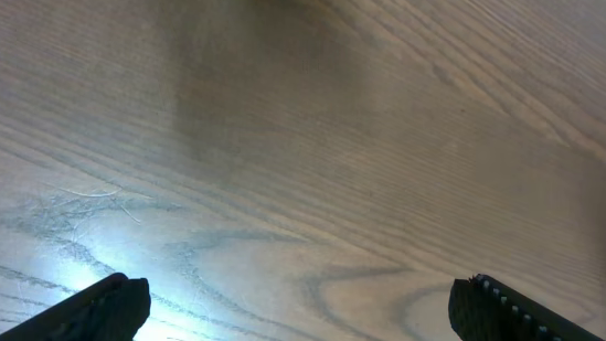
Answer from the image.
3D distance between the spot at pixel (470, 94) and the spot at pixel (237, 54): 23.2 cm
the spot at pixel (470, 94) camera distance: 35.7 cm
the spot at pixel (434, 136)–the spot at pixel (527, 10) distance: 18.0 cm
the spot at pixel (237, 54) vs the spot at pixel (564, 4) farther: the spot at pixel (564, 4)
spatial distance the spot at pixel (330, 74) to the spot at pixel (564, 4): 29.9 cm
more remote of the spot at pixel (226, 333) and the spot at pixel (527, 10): the spot at pixel (527, 10)
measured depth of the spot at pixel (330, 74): 30.6 cm
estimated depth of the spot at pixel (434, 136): 34.5 cm
